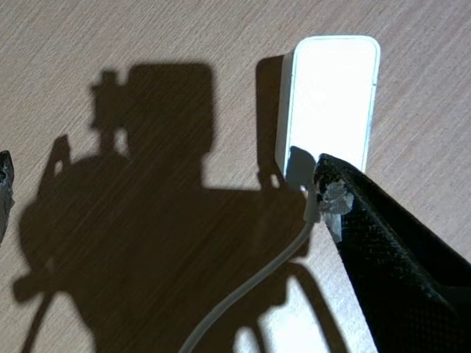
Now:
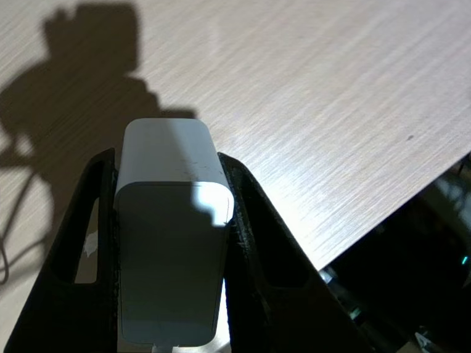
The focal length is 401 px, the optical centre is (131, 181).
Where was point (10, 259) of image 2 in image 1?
out of view
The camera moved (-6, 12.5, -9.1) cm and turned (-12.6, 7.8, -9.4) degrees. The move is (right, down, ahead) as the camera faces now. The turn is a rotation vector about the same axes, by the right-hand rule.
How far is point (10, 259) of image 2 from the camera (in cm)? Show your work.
Match in image 1: out of view, so can't triangulate
Depth: about 30.9 cm
